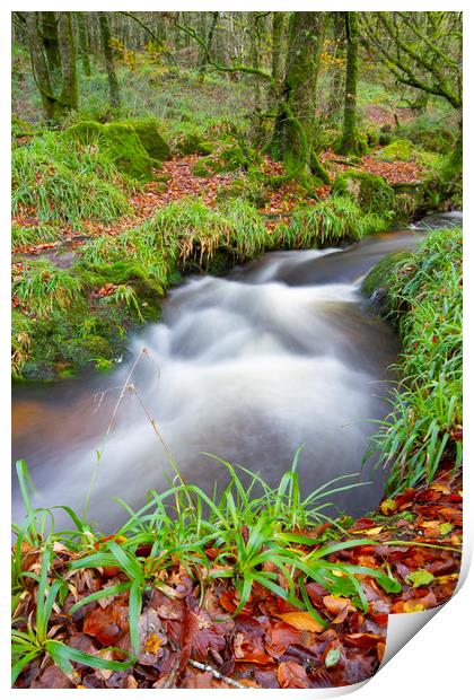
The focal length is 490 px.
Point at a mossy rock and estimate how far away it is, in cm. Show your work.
Pixel: (115, 146)
Edge pixels: (77, 123), (151, 167)
Apparent size = sqrt((151 - 77)**2 + (167 - 123)**2) = 86 px
Actual size ~ 85.0 cm
Depth = focal length * actual size / apparent size = 490 * 85.0 / 86 = 484.3 cm
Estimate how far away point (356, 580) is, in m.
2.87
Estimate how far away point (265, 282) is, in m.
5.49
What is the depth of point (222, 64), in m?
4.24
